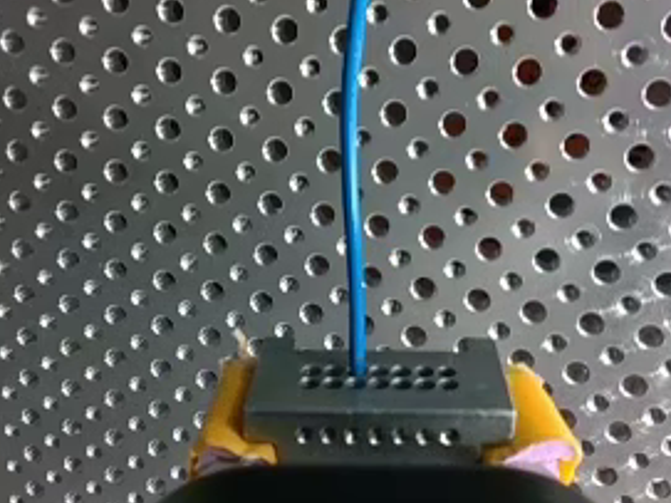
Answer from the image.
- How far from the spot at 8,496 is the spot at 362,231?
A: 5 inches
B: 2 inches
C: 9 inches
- C
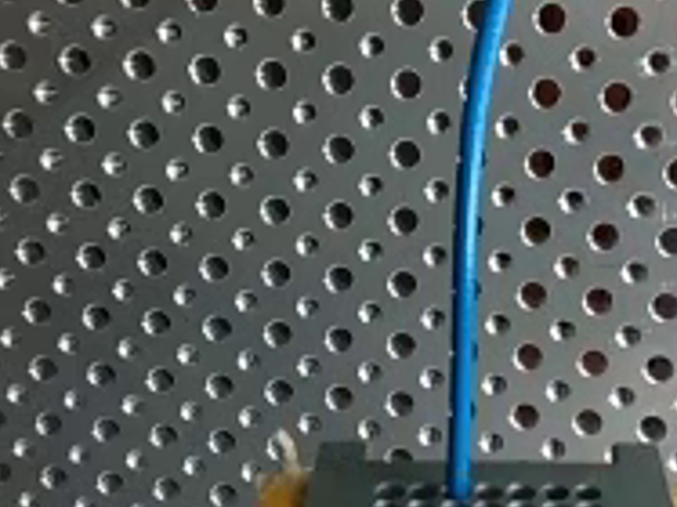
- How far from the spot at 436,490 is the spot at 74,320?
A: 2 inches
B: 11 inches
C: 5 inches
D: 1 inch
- B
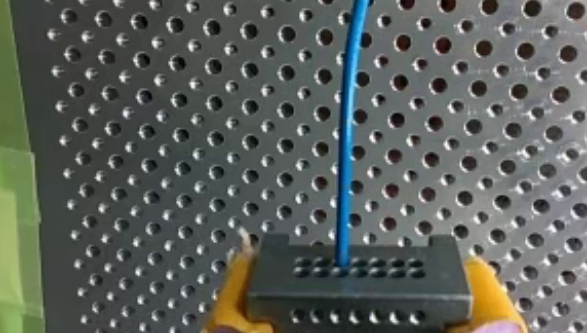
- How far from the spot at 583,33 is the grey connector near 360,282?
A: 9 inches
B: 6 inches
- A
